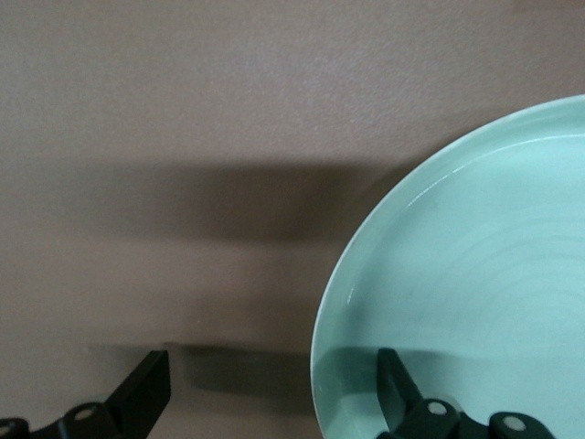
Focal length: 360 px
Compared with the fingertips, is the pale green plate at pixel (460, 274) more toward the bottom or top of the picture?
top
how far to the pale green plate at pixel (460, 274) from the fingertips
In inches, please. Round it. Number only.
4
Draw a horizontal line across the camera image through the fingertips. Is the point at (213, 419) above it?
no
